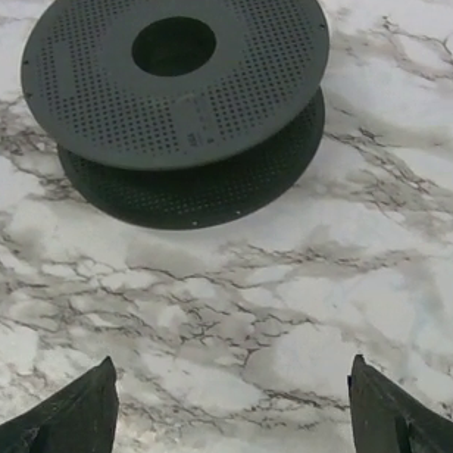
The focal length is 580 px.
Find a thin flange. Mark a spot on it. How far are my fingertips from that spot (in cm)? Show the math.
Where the fingertips would meet: pixel (231, 381), depth ≈ 14.9 cm
Thin flange: pixel (122, 116), depth ≈ 34.5 cm
Ahead = object depth − fingertip depth = 34.5 − 14.9 = 19.6 cm
Right of the fingertips ≈ -7.3 cm
Down from the fingertips ≈ -13.2 cm
Total distance = √(ahead² + right² + down²) = √(19.6² + (-7.3)² + (-13.2)²) = 24.7 cm
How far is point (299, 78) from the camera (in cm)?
34.9
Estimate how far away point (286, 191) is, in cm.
39.5
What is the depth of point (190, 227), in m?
0.386
